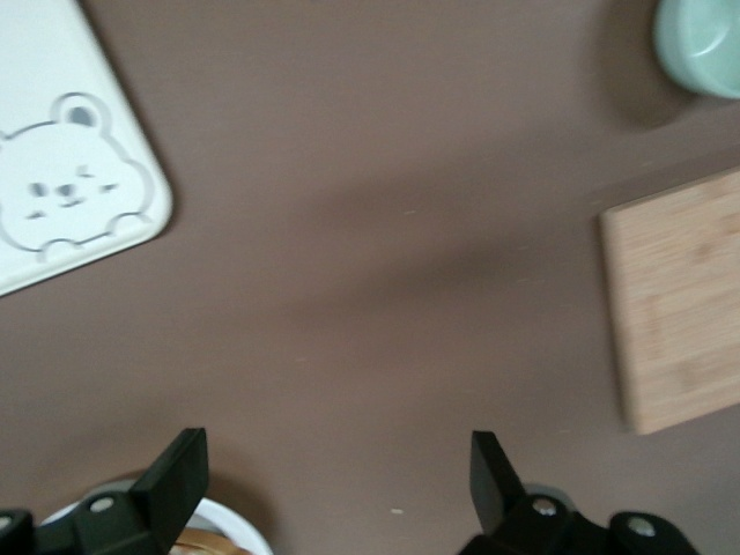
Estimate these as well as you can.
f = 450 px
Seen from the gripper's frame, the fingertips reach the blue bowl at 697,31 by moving 26.8cm to the right, 23.1cm up and 21.1cm forward.
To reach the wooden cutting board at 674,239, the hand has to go right.
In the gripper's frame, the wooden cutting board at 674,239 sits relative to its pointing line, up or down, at 6.8cm up.
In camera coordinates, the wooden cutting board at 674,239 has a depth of 39.6cm.
